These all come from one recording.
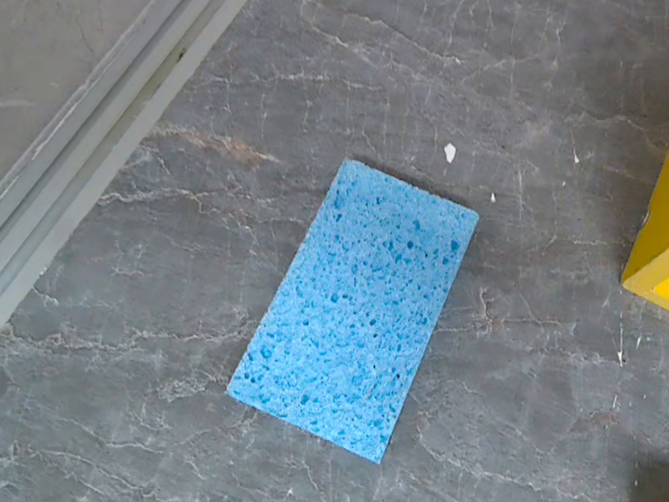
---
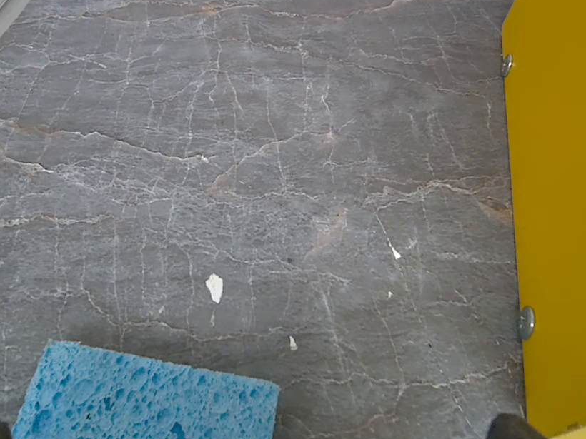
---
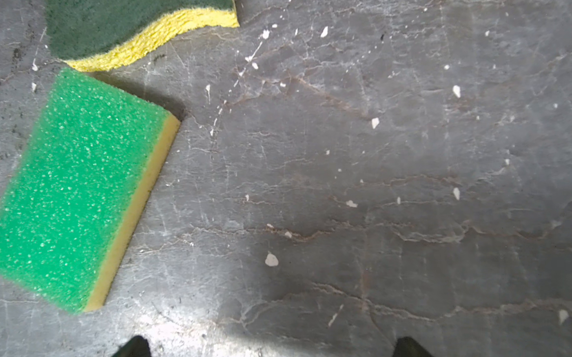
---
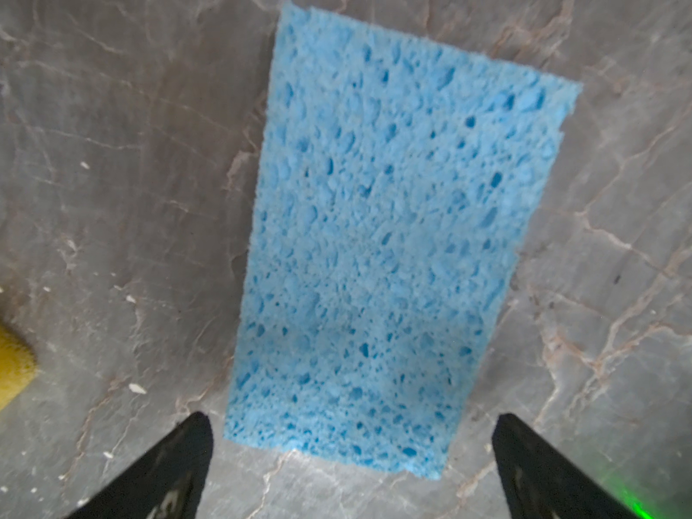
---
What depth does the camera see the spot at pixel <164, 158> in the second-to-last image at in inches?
Looking through the camera, the spot at pixel <164, 158> in the second-to-last image is about 6.5 in away.
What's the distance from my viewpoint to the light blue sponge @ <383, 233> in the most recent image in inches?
Seen from the camera, the light blue sponge @ <383, 233> in the most recent image lies at a depth of 3.3 in.
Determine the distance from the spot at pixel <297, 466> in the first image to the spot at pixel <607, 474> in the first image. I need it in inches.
The distance of the spot at pixel <297, 466> in the first image from the spot at pixel <607, 474> in the first image is about 5.6 in.
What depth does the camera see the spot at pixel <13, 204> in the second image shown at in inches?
The z-distance from the camera to the spot at pixel <13, 204> in the second image shown is 7.4 in.
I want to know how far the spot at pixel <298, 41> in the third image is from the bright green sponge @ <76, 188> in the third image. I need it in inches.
The distance of the spot at pixel <298, 41> in the third image from the bright green sponge @ <76, 188> in the third image is about 6.0 in.
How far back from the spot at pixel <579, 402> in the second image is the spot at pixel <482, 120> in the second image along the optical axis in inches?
The range offset of the spot at pixel <482, 120> in the second image beyond the spot at pixel <579, 402> in the second image is 3.6 in.
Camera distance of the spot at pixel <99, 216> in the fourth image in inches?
Along the camera's viewing axis, the spot at pixel <99, 216> in the fourth image is 3.8 in out.
